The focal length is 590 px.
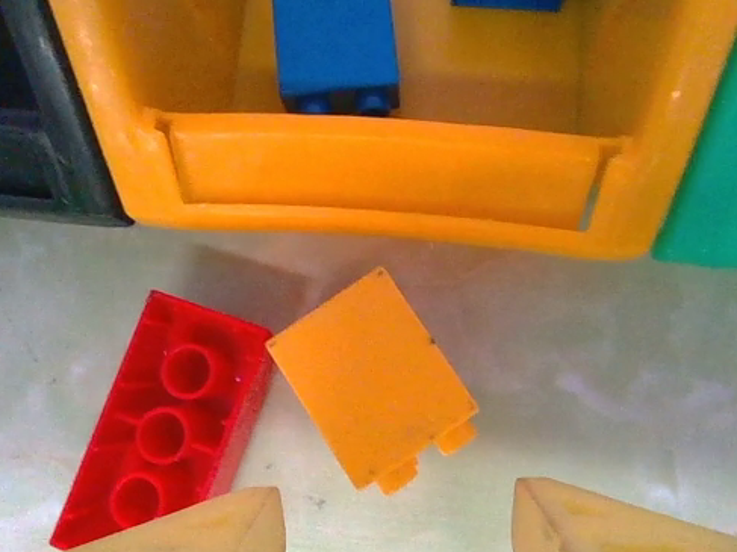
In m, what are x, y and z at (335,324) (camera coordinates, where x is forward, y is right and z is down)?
(0.132, -0.007, 0.011)

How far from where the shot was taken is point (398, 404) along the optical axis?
5.01 inches

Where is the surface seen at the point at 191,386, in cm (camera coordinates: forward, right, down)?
(14.6, -4.3, 2.7)

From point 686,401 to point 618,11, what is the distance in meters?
0.098

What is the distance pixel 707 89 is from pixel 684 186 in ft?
0.068

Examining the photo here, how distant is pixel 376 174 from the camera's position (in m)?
0.126

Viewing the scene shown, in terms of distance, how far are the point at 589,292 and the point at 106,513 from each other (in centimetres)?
13.4

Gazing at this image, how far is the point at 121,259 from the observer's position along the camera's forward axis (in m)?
0.172

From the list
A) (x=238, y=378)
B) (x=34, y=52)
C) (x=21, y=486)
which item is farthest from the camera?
(x=21, y=486)

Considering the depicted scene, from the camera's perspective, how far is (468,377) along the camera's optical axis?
157 millimetres

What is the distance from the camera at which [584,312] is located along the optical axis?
15.7 cm

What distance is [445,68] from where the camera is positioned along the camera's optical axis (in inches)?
6.63

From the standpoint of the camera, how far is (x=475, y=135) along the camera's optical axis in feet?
0.393

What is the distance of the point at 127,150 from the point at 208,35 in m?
0.044

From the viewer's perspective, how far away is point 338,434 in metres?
0.128

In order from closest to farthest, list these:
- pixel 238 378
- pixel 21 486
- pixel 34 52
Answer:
1. pixel 34 52
2. pixel 238 378
3. pixel 21 486

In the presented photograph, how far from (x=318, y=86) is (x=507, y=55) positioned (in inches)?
2.23

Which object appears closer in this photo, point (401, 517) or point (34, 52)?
point (34, 52)

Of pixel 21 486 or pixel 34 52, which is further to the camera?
pixel 21 486

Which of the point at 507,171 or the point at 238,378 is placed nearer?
the point at 507,171

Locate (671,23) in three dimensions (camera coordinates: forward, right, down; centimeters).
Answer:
(10.0, 5.2, -4.4)

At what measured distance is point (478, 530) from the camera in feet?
0.494

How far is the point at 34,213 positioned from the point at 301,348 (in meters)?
0.075
